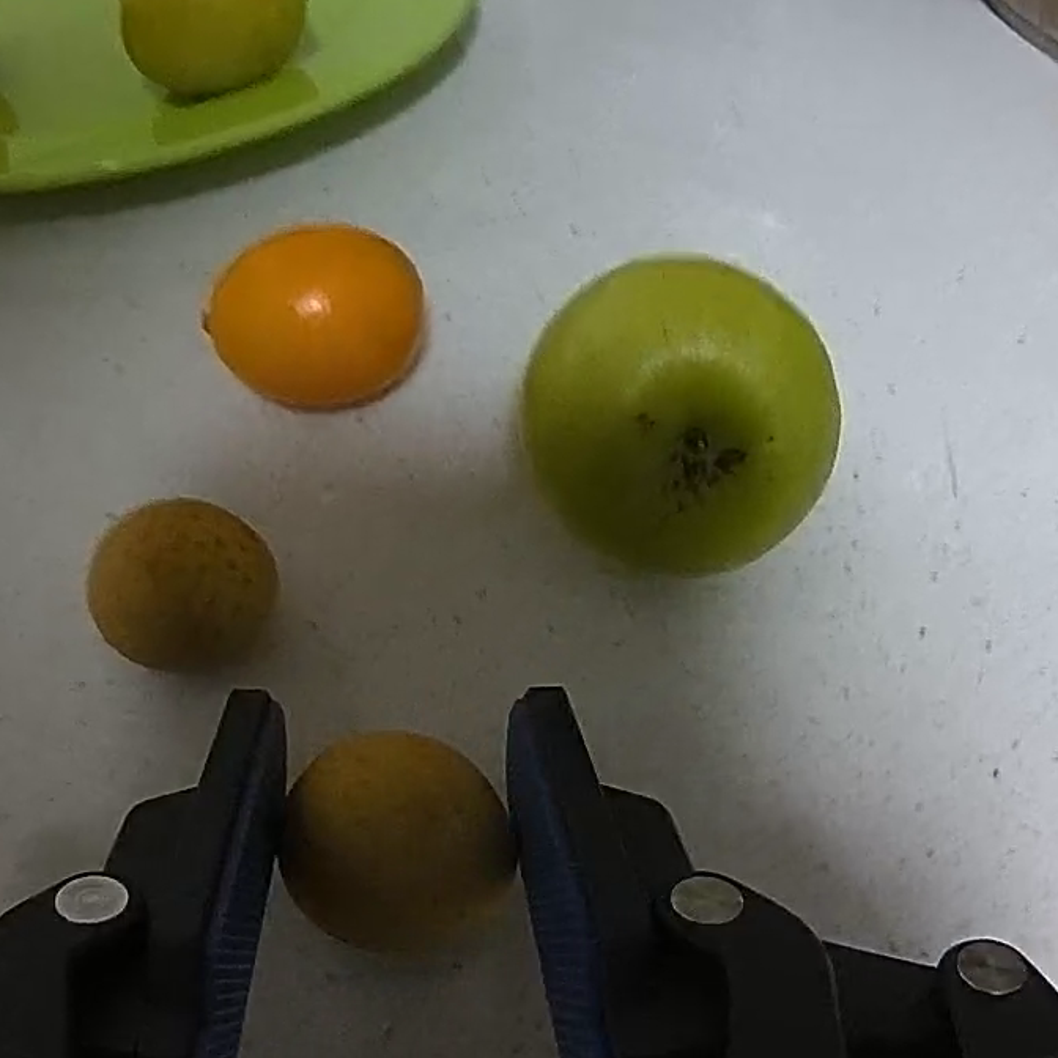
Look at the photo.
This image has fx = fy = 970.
If someone at the camera is told to take the rightmost of the two, which do they pick, the small brownish-yellow fruit near column 184, row 577 or the green apple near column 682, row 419? Answer: The green apple.
If this photo were cropped to just its right half, would most of the plate near column 62, row 114 survive the crop? Answer: No.
First claim: the yellowish fruit near column 394, row 854 is not nearer the camera than the orange citrus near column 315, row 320. Second claim: the orange citrus is not nearer the camera than the yellowish fruit near column 394, row 854. Which is mistaken, the first claim or the second claim? Answer: The first claim.
If the photo were rotated 180 degrees, which side would the plate near column 62, row 114 end up on, right or left? Answer: Right.
Hauling the green apple over to the small brownish-yellow fruit near column 184, row 577, which side of the green apple is the leading side, right or left? Answer: Left.
Scanning the photo from top to bottom, which of the green apple or the yellowish fruit near column 394, row 854 would you reach last? Answer: The yellowish fruit.
